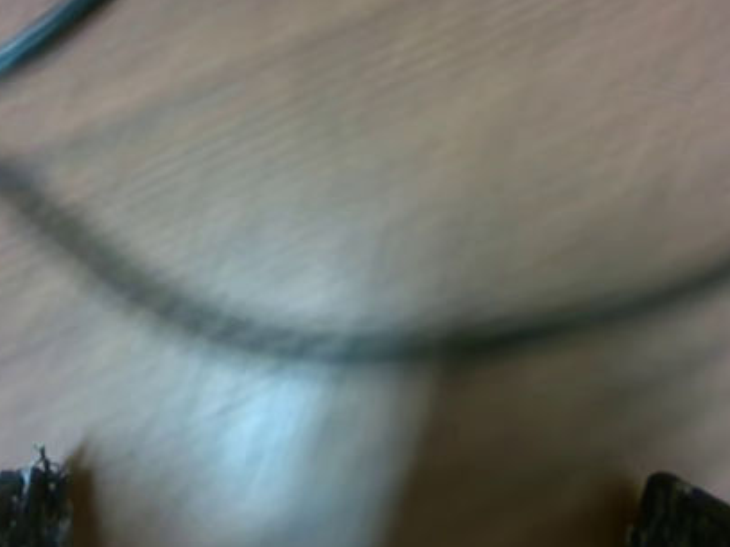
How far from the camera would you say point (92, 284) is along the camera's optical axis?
109mm

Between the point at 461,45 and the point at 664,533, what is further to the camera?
the point at 461,45

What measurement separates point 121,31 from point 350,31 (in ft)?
0.158

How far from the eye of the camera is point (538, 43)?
11.8 centimetres

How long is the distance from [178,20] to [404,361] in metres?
0.084

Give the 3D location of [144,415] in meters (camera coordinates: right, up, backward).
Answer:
(-0.040, -0.026, -0.103)

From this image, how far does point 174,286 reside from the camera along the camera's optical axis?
0.356ft

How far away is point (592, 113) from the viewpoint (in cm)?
11.4

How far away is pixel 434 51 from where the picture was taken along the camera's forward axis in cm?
11.8

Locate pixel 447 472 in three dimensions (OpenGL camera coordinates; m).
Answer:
(0.014, -0.034, -0.100)

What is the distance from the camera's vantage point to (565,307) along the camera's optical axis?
10.6cm

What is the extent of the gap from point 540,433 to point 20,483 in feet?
0.271

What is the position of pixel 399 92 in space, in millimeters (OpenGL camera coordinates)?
(7, 36, -117)

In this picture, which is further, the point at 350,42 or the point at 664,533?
the point at 350,42

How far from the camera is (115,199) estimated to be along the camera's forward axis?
0.370 ft

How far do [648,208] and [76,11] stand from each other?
123 millimetres

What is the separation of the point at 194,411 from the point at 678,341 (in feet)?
0.287

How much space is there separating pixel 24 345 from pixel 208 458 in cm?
4.1

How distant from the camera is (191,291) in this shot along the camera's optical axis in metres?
0.108

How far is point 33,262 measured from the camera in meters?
0.110
